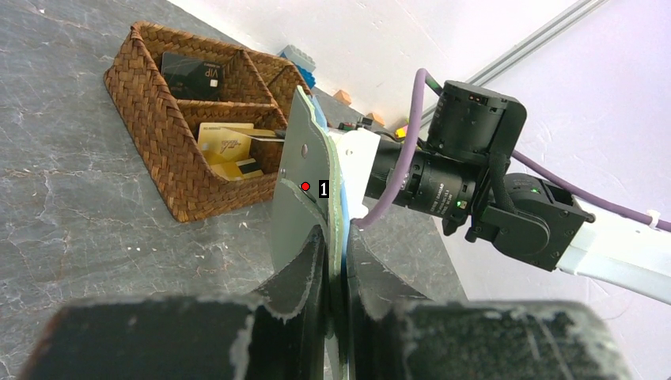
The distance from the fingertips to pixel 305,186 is 3.0 centimetres.
